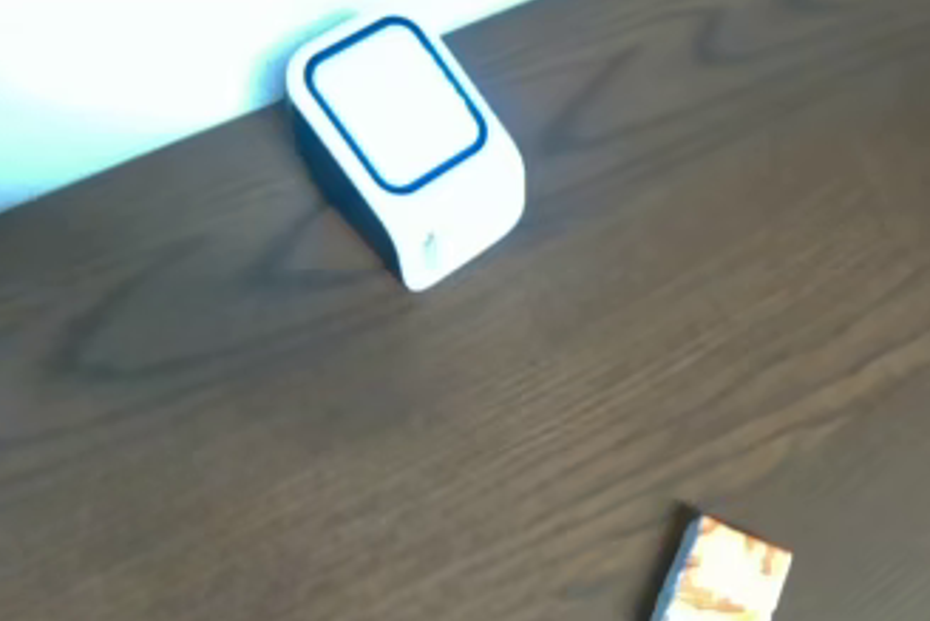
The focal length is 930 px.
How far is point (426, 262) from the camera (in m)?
0.51
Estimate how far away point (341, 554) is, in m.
0.47
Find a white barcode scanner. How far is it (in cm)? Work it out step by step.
Pixel: (406, 146)
Edge pixels: (325, 34), (478, 252)
Span in pixels = sqrt((478 - 325)^2 + (252 - 34)^2) = 266 px
Physical span: about 13.8 cm
Distance = focal length * physical span / span in pixels = 930 * 13.8 / 266 = 48.2 cm
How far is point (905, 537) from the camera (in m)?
0.52
